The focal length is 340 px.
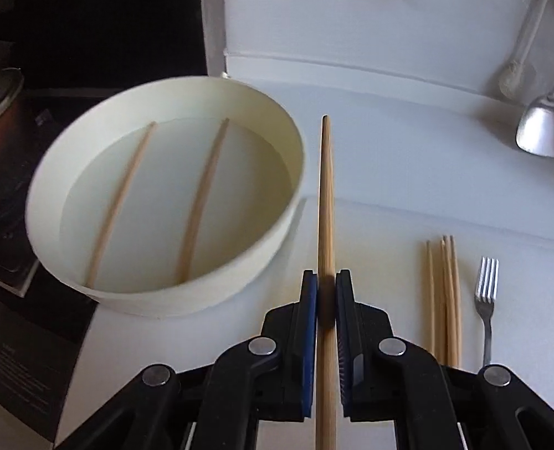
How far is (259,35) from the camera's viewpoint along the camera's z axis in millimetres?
476

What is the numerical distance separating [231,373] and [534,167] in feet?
1.737

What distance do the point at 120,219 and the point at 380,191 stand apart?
0.286 meters

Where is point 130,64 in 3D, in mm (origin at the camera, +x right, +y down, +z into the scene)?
(-246, -249, 470)

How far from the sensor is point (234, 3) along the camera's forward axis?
438mm

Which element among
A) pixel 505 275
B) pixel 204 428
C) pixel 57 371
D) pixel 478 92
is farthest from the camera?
pixel 478 92

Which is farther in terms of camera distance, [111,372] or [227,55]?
[227,55]

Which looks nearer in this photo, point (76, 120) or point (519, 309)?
point (519, 309)

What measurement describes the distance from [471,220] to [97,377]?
0.421 meters

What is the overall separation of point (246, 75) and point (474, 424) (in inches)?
22.13

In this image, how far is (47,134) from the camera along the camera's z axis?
0.383 metres

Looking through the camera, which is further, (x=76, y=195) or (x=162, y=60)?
(x=162, y=60)

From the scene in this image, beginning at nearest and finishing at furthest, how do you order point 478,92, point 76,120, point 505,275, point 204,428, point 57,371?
1. point 204,428
2. point 57,371
3. point 505,275
4. point 76,120
5. point 478,92

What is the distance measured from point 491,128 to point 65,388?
665 mm

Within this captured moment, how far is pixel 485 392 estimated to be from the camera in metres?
0.058

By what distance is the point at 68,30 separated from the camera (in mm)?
430

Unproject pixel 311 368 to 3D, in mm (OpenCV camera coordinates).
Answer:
(7, 35, 78)

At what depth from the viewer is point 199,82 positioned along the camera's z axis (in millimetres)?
386

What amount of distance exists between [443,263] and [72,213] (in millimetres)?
394

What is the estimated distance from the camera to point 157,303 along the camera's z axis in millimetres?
229

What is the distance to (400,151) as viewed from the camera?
41.5 cm

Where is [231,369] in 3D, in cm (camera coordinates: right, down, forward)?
(-1.1, 3.3, 7.4)

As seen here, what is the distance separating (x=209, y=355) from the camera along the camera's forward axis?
0.885ft
